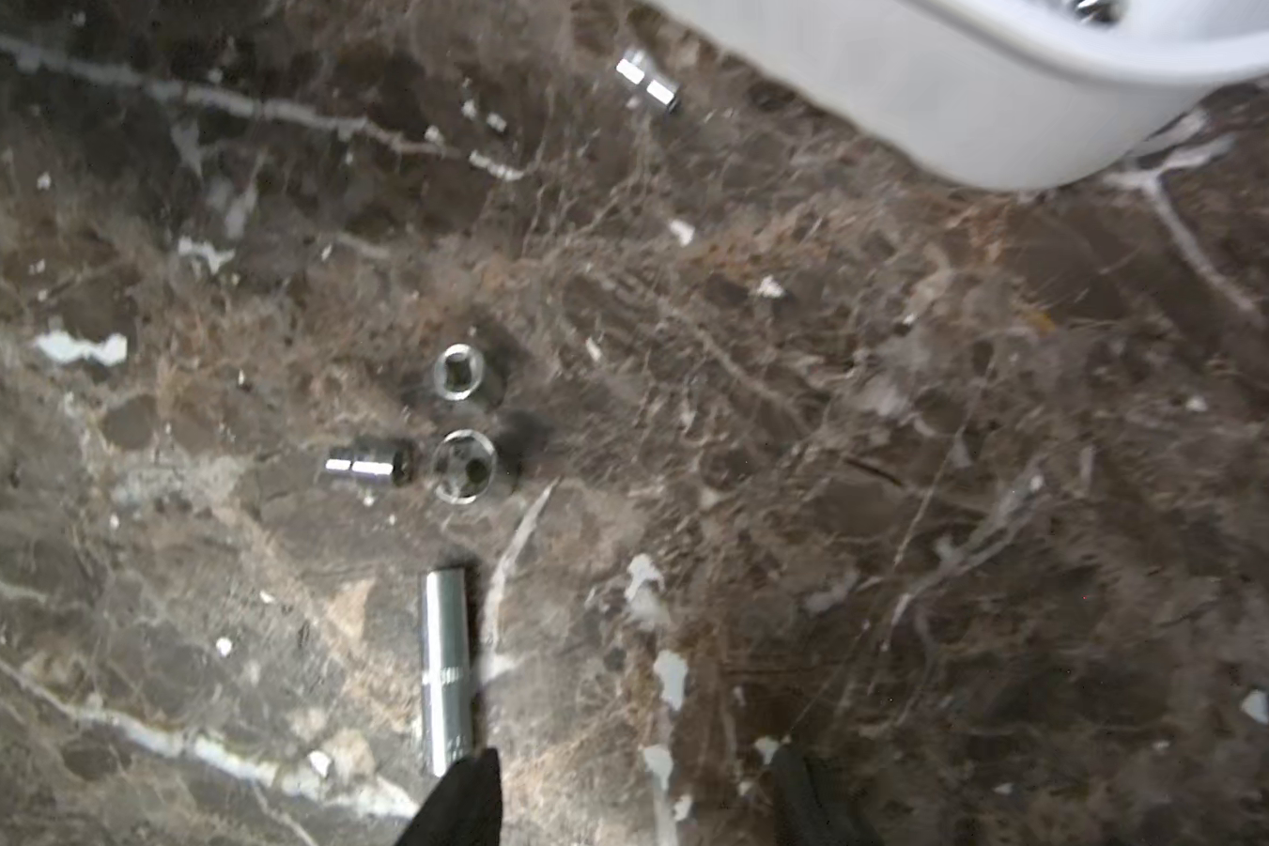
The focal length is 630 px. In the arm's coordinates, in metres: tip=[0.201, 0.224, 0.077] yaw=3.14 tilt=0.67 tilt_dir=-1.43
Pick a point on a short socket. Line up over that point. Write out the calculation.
Short socket: at (370, 465)
Where the gripper would land: (661, 688)
Error right in the image ≈ -0.075 m
Error up in the image ≈ 0.051 m
Image right, in the arm's axes = (cos(yaw), sin(yaw)) = (cos(3.14), sin(3.14)) = (-1.000, 0.002)
Image up, in the arm's axes = (-sin(yaw), cos(yaw)) = (-0.002, -1.000)
Move = error right × image right + error up × image up = -0.075 × (-1.000, 0.002) + 0.051 × (-0.002, -1.000) = (0.075, -0.051) m
Target = tip + move = (0.201, 0.224) + (0.075, -0.051) = (0.276, 0.173) m
Distance to move = √(0.075² + (-0.051)²) = 0.091 m
Lined up before the move (within 0.02 m)? 0.091 ≥ 0.02, so no
